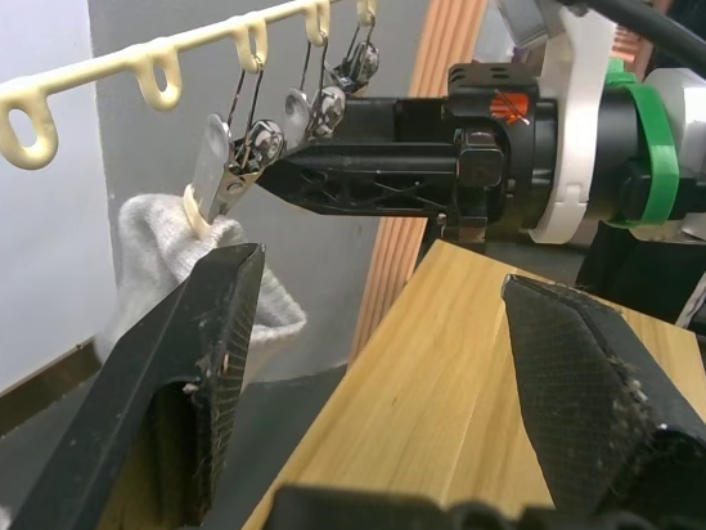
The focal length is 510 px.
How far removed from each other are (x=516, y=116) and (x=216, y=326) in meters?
0.121

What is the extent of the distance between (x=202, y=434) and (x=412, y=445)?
338 millimetres

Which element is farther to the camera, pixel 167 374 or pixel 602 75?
pixel 602 75

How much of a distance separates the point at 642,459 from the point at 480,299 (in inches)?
19.74

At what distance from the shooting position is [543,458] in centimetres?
8.7

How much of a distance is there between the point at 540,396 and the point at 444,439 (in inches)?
12.48

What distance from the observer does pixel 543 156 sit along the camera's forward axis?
156mm

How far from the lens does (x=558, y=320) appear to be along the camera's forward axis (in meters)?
0.084

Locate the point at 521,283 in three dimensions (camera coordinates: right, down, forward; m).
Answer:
(0.034, 0.004, 0.103)

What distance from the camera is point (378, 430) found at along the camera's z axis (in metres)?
0.389

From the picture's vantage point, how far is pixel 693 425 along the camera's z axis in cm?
6.2

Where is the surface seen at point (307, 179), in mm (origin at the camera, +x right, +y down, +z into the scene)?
(-14, -26, 156)

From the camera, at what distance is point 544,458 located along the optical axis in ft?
0.282

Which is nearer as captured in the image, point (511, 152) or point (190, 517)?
point (190, 517)

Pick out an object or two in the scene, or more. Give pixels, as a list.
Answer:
- metal clip (230, 165)

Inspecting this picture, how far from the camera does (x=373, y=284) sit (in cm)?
57.8

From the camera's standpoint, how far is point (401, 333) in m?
0.495

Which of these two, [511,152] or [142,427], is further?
[511,152]
